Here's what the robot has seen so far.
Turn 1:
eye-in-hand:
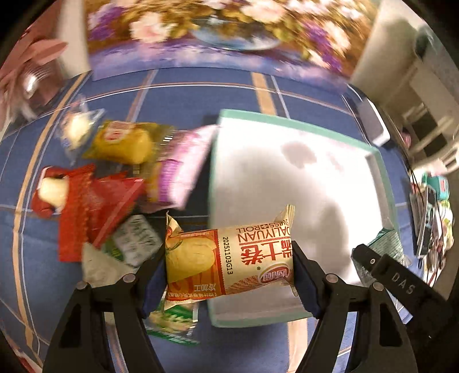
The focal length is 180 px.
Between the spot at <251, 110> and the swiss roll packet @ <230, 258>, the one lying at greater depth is the spot at <251, 110>.
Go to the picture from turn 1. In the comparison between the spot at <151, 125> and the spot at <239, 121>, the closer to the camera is the spot at <151, 125>.
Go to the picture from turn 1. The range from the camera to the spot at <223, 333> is 14.2 centimeters.
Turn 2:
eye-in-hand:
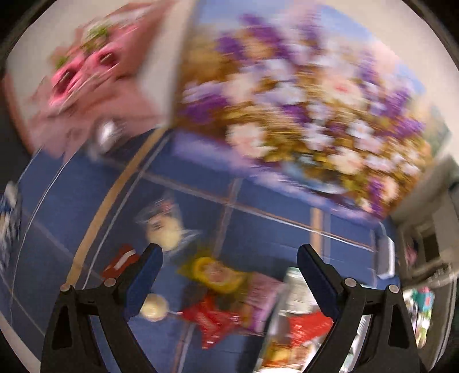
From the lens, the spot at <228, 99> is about 26.7 centimeters away.
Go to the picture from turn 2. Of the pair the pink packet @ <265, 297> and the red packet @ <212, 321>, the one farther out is the pink packet.
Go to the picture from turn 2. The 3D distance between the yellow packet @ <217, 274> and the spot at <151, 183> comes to 22.2 centimeters.
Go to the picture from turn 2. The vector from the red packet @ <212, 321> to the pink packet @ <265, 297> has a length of 8.6 centimeters.
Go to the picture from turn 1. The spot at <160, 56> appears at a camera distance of 24.0 centimeters.
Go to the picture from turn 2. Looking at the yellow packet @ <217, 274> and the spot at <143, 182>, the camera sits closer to the yellow packet @ <217, 274>.
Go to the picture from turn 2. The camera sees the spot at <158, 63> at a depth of 27.5 centimeters.
